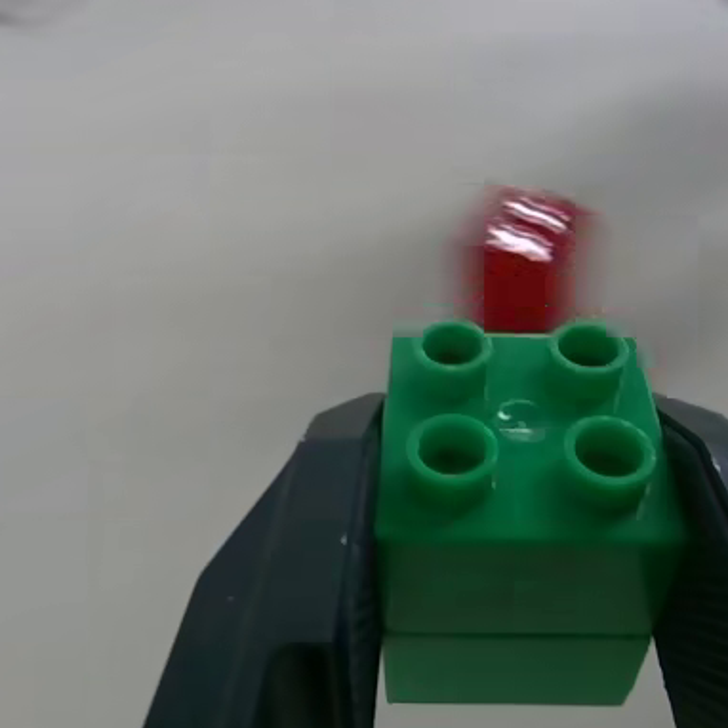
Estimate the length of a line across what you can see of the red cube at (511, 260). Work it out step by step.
Physical size: about 3.2 cm
Opposite edges: (468, 255), (572, 269)
Size in the image = sqrt((572 - 468)^2 + (269 - 255)^2) = 105 px
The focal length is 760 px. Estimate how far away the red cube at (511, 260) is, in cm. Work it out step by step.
Depth = focal length * physical size / size in the image = 760 * 3.2 / 105 = 23.2 cm
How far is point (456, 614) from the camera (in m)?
0.079
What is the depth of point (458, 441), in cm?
7.6
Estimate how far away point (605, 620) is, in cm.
8.0
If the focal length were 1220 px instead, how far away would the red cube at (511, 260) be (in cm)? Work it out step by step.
Depth = focal length * physical size / size in the image = 1220 * 3.2 / 105 = 37.2 cm
